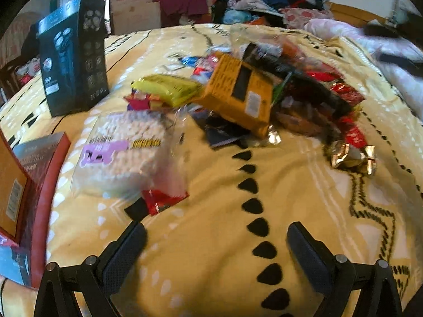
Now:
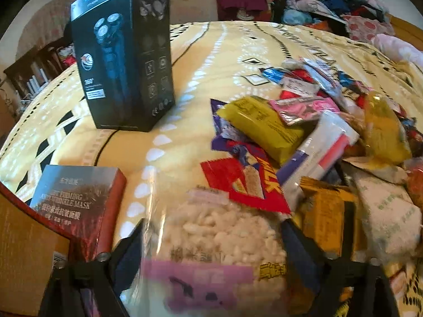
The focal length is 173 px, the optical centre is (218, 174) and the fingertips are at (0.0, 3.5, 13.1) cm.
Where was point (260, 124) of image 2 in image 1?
[159, 85]
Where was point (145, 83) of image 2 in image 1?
[85, 75]
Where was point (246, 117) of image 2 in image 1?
[150, 83]
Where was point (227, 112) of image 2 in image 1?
[138, 84]
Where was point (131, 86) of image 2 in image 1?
[76, 78]
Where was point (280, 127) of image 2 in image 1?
[175, 84]
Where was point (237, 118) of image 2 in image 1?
[144, 85]
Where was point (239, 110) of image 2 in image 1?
[145, 80]
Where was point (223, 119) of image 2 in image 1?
[137, 90]
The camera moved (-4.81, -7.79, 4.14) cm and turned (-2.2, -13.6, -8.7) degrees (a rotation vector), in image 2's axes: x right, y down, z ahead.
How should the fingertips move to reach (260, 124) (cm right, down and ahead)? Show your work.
Same point in image 1: (159, 85)
Lens distortion: too large to triangulate
Estimated depth ≈ 14.5 cm
Right of the camera ≈ 3.7 cm
Down from the camera ≈ -4.4 cm
Offset = (right, down, depth) - fingertips = (3.7, -4.4, 14.5) - (0.0, 3.5, 13.1) = (3.7, -7.9, 1.4) cm
Between the fingers? no
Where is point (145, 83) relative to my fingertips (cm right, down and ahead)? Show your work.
Same point in image 1: (85, 75)
Lens distortion: too large to triangulate
Estimated depth ≈ 14.8 cm
Right of the camera ≈ -7.5 cm
Down from the camera ≈ -9.5 cm
Offset = (right, down, depth) - fingertips = (-7.5, -9.5, 14.8) - (0.0, 3.5, 13.1) = (-7.5, -13.0, 1.7) cm
Between the fingers? no
